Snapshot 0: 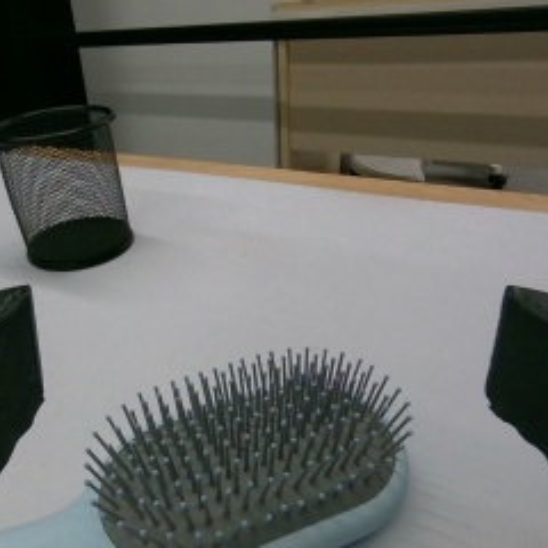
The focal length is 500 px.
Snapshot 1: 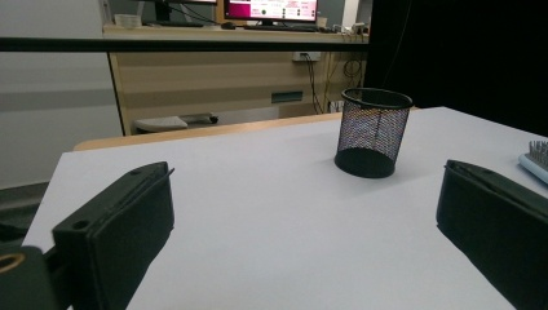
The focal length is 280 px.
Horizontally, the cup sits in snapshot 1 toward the right.
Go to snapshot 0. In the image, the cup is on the left.
